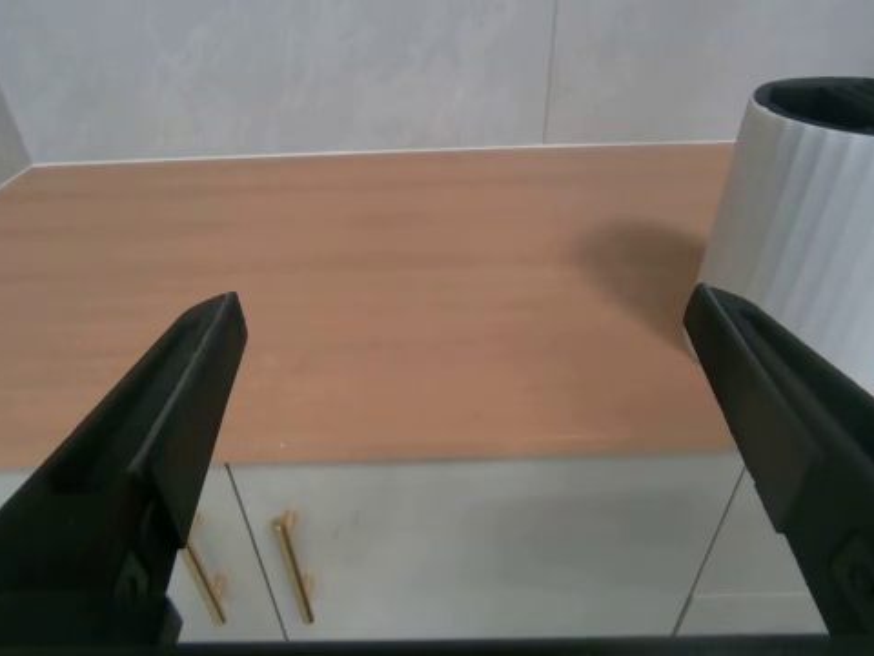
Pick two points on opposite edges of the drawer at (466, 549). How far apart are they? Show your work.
Actual size ~ 39.8 cm
Edge pixels: (261, 555), (709, 543)
Size in pixels = sqrt((709 - 261)**2 + (555 - 543)**2) = 448 px
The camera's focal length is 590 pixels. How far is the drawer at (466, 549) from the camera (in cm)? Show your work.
Distance from the camera = focal length * actual size / size in pixels = 590 * 39.8 / 448 = 52.4 cm
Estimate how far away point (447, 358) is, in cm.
50.4
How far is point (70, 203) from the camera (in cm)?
78.6
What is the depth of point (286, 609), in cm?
57.8
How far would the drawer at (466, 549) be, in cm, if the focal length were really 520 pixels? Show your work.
Distance from the camera = focal length * actual size / size in pixels = 520 * 39.8 / 448 = 46.2 cm
